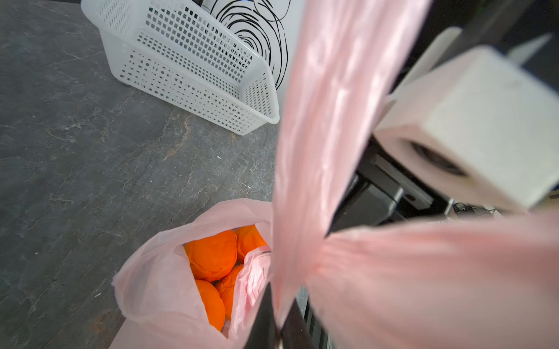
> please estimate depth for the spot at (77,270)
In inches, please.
8.5 in
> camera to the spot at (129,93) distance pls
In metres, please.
0.360 m
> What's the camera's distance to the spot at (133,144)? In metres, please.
0.321 m
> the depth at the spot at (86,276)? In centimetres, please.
21.9 cm
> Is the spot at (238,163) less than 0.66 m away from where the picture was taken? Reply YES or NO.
YES
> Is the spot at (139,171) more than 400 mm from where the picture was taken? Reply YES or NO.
NO
